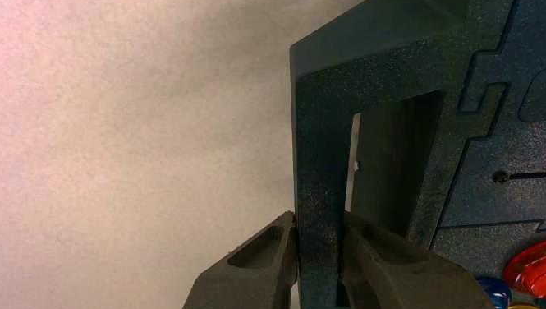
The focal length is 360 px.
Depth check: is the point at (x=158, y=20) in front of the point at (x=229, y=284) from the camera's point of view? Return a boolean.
False
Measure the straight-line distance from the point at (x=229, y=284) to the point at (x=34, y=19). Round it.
Around 6 inches.
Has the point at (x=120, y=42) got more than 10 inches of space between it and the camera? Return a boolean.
False
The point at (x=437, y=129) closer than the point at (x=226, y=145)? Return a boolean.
True
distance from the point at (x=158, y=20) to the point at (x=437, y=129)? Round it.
Around 5 inches.
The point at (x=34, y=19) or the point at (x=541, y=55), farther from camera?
The point at (x=34, y=19).
